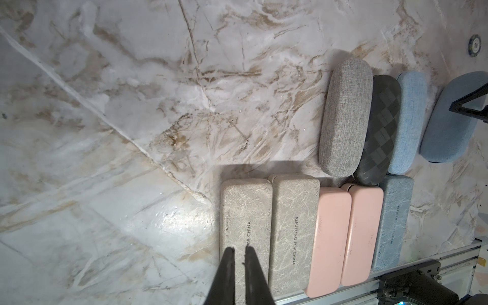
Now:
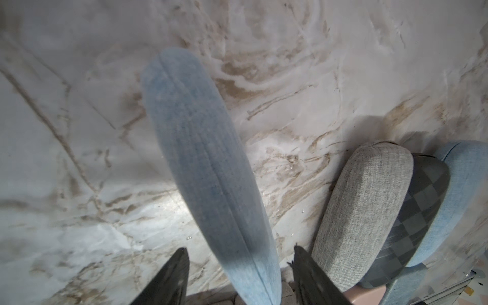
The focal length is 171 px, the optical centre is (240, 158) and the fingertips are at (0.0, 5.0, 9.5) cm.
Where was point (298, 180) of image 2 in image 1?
[304, 85]
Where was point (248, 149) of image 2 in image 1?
[274, 56]
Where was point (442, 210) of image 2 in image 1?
[403, 114]
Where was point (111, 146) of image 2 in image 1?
[210, 39]
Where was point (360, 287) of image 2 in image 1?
[361, 185]
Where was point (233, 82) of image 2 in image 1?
[267, 17]
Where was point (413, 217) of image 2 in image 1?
[382, 111]
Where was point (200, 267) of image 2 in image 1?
[245, 139]
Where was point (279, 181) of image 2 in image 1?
[293, 83]
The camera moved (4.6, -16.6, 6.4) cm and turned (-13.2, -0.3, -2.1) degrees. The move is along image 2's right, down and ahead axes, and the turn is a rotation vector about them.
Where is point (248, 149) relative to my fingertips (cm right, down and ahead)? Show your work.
In image 1: (274, 56)
Lens distortion: small, but non-square pixels can throw off triangulation
Depth ≈ 12.7 cm
Right of the camera = (x − centre x) × depth ÷ focal length = (248 − 240) × 12.7 ÷ 171 = 0.6 cm
Down from the camera = (y − centre y) × depth ÷ focal length = (149 − 158) × 12.7 ÷ 171 = -0.7 cm
Offset = (right, down, depth) − fingertips = (0.6, -0.7, 12.7) − (0.0, 5.0, 9.5) = (0.6, -5.7, 3.2) cm
If I closed now, would that point be between the fingertips? no
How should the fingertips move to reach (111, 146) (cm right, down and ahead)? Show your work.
In image 1: (210, 39)
Lens distortion: small, but non-square pixels can throw off triangulation
Depth ≈ 9.9 cm
Right of the camera = (x − centre x) × depth ÷ focal length = (111 − 240) × 9.9 ÷ 171 = -7.5 cm
Down from the camera = (y − centre y) × depth ÷ focal length = (146 − 158) × 9.9 ÷ 171 = -0.7 cm
Offset = (right, down, depth) − fingertips = (-7.5, -0.7, 9.9) − (0.0, 5.0, 9.5) = (-7.5, -5.7, 0.4) cm
If I closed now, would that point be between the fingertips? no
